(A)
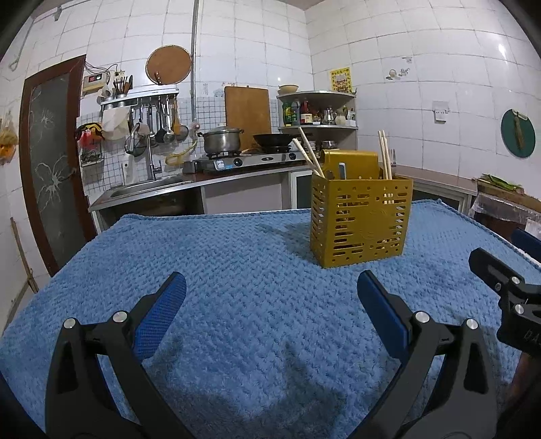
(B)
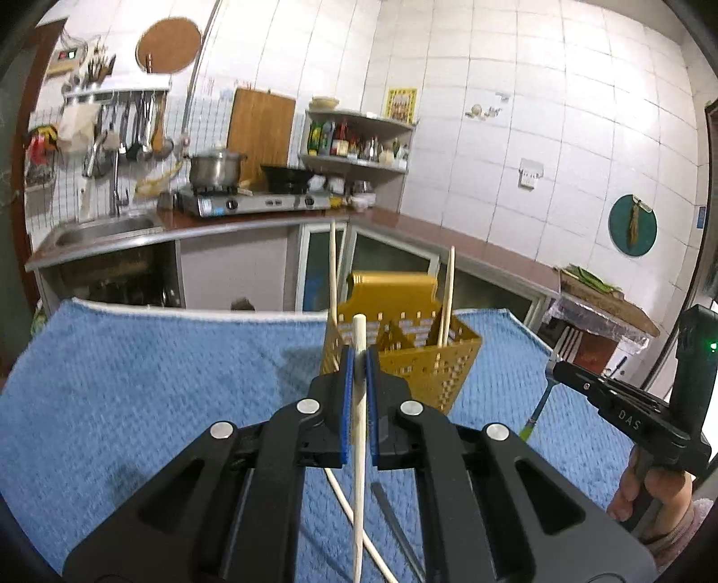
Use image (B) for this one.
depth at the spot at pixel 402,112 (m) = 1.71
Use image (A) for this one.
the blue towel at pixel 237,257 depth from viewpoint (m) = 0.34
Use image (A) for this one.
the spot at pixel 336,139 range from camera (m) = 1.98
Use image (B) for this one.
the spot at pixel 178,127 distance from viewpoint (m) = 1.02
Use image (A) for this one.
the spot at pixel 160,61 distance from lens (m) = 1.09
